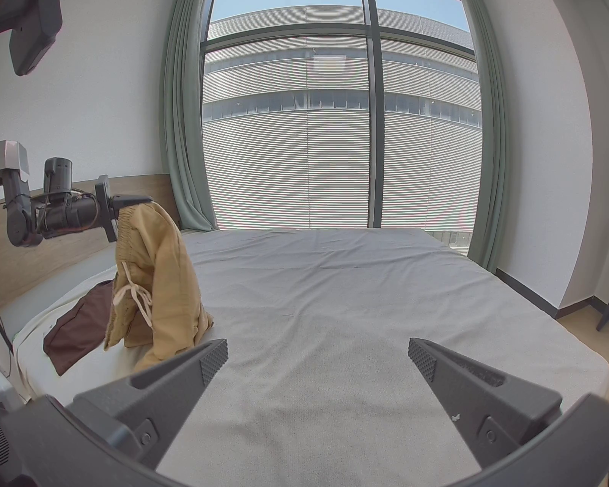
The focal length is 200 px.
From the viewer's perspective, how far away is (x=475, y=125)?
113.5 cm

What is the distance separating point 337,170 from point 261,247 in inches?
34.16

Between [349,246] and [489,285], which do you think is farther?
[349,246]

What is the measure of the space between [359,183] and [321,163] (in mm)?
344

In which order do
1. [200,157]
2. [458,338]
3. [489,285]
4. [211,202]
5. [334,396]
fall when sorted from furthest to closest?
[211,202] → [200,157] → [489,285] → [458,338] → [334,396]

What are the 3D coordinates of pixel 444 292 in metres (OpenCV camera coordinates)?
(0.482, 0.171, 0.569)

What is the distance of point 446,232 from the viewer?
1.428 metres

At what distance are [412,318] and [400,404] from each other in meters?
0.265

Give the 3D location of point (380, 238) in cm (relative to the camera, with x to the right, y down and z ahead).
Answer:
(47.3, -3.2, 117.8)

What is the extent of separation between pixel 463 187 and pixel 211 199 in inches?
81.98

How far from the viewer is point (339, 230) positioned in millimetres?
1406

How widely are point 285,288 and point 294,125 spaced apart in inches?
50.23

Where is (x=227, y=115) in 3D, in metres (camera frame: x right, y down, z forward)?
(-0.622, -1.008, 1.346)

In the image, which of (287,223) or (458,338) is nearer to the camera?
(458,338)

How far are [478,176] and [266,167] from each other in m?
1.790

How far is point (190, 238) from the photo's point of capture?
4.227ft

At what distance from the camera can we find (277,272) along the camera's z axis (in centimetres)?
79.5

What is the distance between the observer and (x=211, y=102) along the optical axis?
4.299ft

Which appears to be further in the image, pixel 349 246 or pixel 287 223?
pixel 287 223

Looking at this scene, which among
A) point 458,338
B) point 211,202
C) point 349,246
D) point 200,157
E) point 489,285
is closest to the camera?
point 458,338

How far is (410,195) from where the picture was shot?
1382mm

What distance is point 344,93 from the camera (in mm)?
1292

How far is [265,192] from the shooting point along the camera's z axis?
5.002 feet
